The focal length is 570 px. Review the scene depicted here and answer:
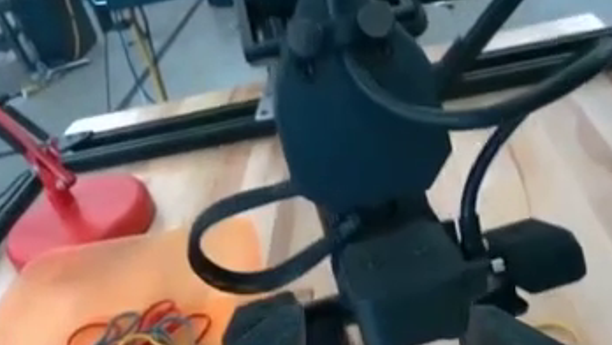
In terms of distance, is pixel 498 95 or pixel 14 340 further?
pixel 498 95

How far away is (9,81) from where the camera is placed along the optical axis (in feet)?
13.502

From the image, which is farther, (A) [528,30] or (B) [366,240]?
(A) [528,30]

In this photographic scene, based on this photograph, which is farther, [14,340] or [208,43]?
[208,43]

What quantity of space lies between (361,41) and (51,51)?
4.440m

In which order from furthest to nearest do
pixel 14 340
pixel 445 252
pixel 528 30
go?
pixel 528 30
pixel 14 340
pixel 445 252

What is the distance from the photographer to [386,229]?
26.4cm

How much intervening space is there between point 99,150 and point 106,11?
0.522 m

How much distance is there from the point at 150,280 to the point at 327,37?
31.3cm

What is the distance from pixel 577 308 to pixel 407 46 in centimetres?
24.3

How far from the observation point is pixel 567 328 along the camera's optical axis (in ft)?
1.124

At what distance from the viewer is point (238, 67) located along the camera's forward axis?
3325mm

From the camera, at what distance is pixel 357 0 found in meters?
0.209

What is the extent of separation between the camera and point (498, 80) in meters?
0.634

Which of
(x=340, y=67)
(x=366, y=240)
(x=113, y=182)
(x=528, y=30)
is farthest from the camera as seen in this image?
(x=528, y=30)

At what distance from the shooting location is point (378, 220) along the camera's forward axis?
0.878 ft

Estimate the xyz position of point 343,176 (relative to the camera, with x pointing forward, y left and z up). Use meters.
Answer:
(0.208, -0.014, -0.002)

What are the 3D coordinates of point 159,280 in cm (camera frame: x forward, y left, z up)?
(45.4, 11.6, -8.7)

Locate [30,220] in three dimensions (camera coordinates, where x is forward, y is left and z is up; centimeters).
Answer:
(59.2, 28.0, -5.0)

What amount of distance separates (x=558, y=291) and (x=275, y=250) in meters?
0.232

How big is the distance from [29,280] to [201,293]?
0.130 metres

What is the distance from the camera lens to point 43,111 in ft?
12.333

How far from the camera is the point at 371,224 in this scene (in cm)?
26.7
